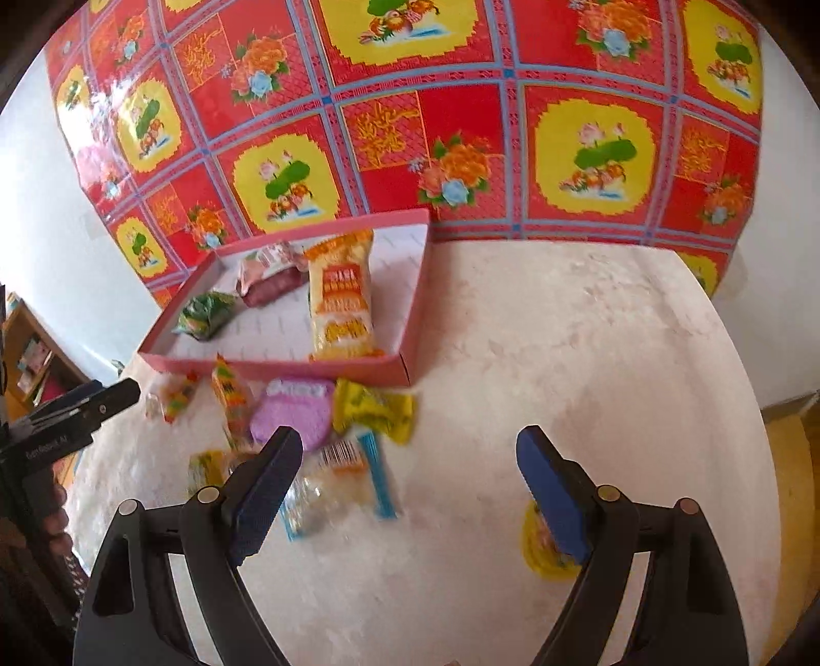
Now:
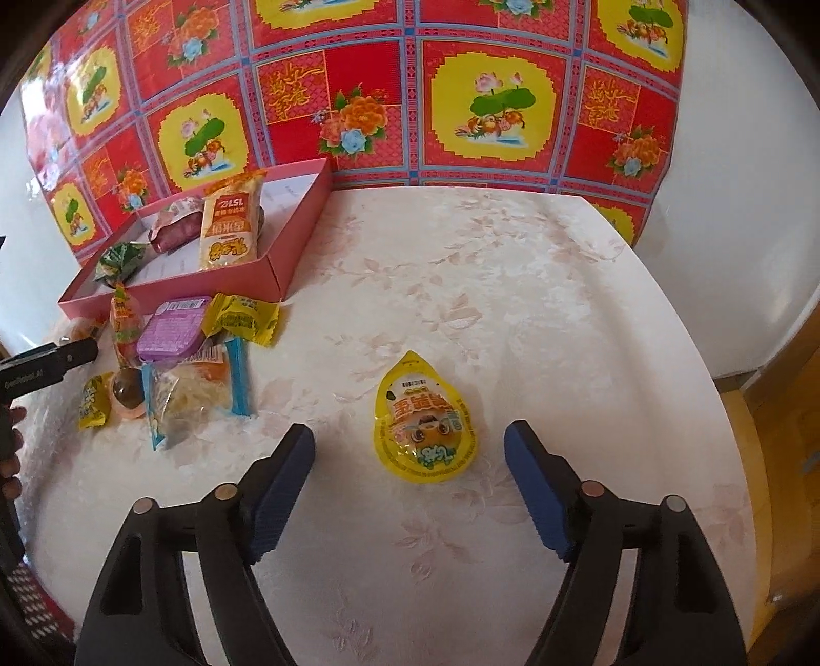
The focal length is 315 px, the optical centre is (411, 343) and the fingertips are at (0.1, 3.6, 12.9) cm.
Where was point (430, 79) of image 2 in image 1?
[533, 128]
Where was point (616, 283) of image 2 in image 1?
[711, 363]
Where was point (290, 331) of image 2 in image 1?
[425, 427]
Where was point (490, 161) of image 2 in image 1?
[591, 215]
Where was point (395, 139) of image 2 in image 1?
[499, 191]
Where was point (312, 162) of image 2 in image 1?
[412, 213]
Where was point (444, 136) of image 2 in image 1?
[547, 189]
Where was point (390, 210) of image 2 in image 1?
[502, 275]
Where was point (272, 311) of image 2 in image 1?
[404, 404]
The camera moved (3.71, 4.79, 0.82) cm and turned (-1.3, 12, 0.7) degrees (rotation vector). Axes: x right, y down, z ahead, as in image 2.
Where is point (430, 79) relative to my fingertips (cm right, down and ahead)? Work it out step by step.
In image 1: (533, 128)
Lens distortion: too large to triangulate
Depth by eye ≈ 19.7 cm
Right of the camera ≈ 1.6 cm
Down from the camera ≈ -22.4 cm
From the fingertips = (right, down, depth) - fingertips = (1.6, -22.4, 19.7) - (0.1, 3.6, 12.9) = (1.5, -26.0, 6.8) cm
Is that point where the fingertips would close? no
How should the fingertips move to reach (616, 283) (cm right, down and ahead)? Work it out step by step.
In image 1: (711, 363)
Lens distortion: too large to triangulate
Depth by eye ≈ 17.6 cm
Right of the camera ≈ 13.7 cm
Down from the camera ≈ -4.0 cm
From the fingertips = (right, down, depth) - fingertips = (13.7, -4.0, 17.6) - (0.1, 3.6, 12.9) = (13.6, -7.6, 4.7) cm
Is that point where the fingertips would close? no
